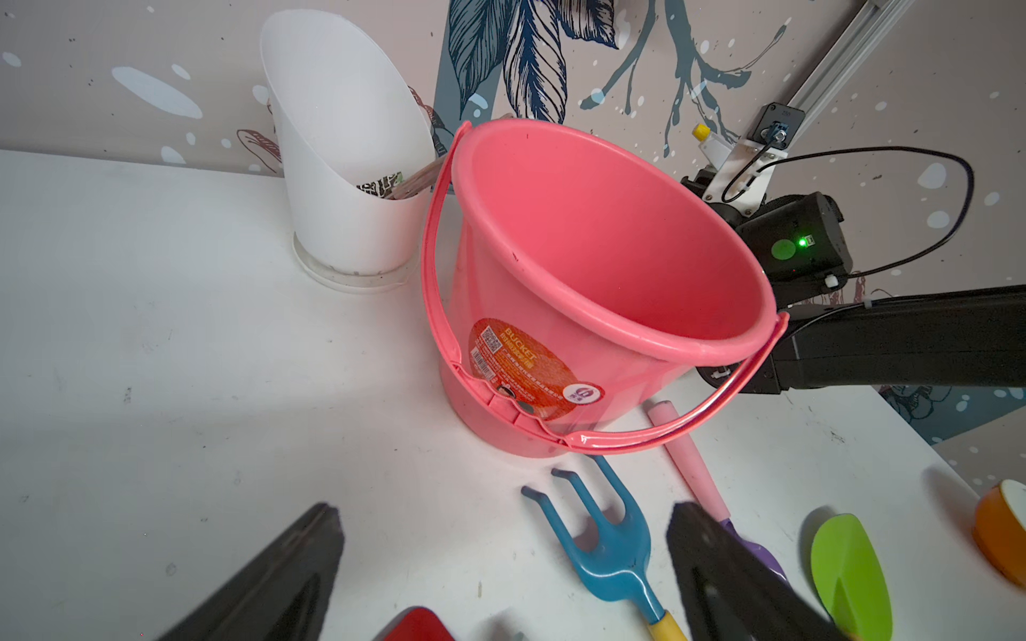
Looking at the picture, what's the actual width of the bucket at (x=546, y=328)?
1. 109 mm 2. 55 mm 3. 216 mm 4. 28 mm
3
i need the depth for the blue fork
1. 73 mm 2. 133 mm 3. 242 mm 4. 443 mm
3
